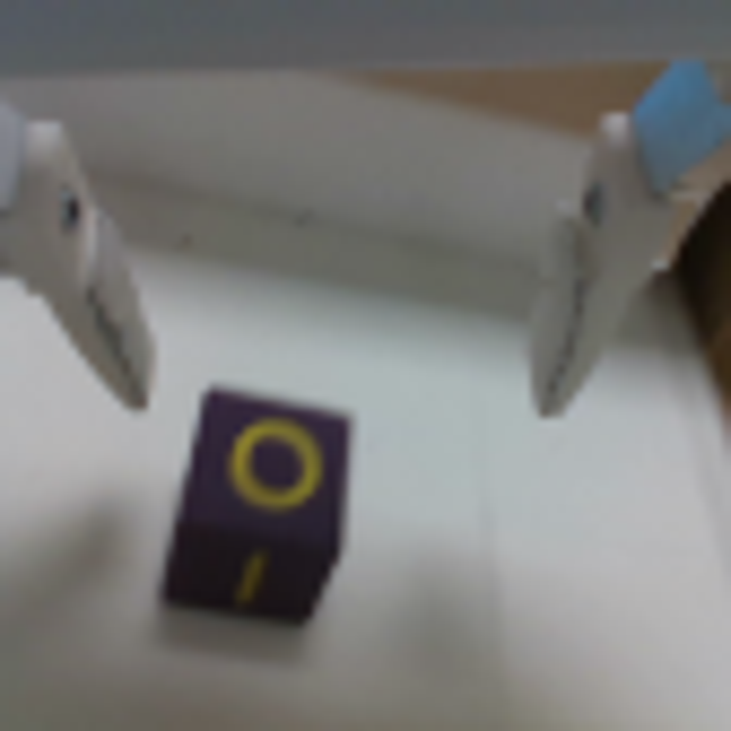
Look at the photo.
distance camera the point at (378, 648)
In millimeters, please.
217 mm
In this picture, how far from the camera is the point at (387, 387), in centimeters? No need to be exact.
27 cm
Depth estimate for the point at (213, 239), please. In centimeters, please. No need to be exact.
29 cm
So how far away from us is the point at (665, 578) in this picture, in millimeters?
255 mm
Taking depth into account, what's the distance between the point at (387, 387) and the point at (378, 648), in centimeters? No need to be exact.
8 cm
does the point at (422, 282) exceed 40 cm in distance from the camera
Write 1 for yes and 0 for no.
0
